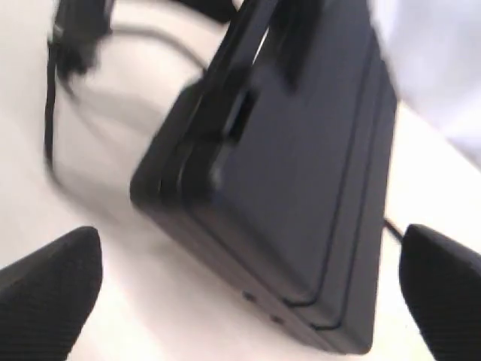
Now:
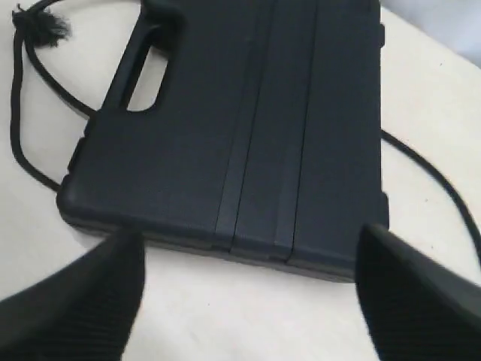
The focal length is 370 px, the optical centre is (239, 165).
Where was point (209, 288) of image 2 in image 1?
[196, 333]
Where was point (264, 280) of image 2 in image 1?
[251, 331]
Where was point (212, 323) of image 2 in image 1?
out of view
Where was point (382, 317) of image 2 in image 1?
on the gripper
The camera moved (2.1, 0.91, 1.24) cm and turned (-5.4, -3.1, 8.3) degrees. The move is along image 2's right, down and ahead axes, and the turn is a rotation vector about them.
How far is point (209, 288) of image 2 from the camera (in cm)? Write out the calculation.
In image 1: (196, 333)
Lens distortion: small
Without the rotation = (196, 333) rotated by (5.4, 3.1, -8.3) degrees = (239, 295)
Disparity in x = 239 - 209 = 30 px
Pixels from centre = 239 - 239 = 0 px
Depth = (focal length * move right - pixels from centre * move ahead) / disparity = (370 * 2.1 - 0 * 1.24) / 30 = (777 - 0) / 30 = 777 / 30 = 25.9 cm
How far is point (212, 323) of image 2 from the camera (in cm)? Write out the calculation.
In image 1: out of view, so can't triangulate
Depth by eye: about 25.5 cm
